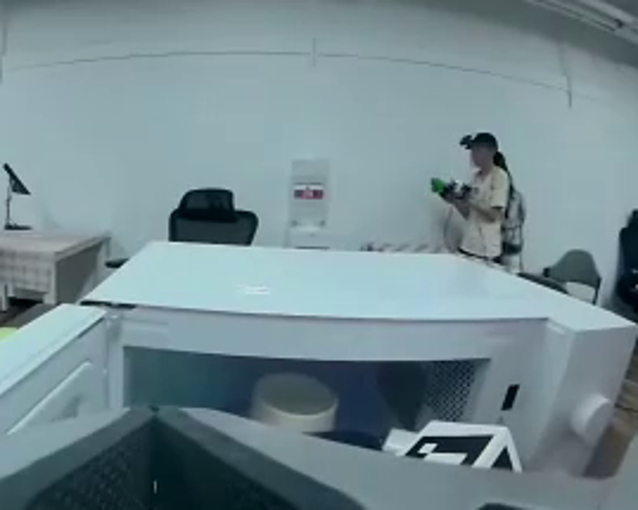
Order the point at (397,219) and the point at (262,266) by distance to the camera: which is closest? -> the point at (262,266)
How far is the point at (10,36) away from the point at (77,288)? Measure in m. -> 2.29 m
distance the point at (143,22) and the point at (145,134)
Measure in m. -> 0.91 m
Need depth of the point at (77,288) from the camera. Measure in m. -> 2.32 m
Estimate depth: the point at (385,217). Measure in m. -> 2.86 m
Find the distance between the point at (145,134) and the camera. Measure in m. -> 2.34 m
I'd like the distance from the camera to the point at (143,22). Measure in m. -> 2.20 m
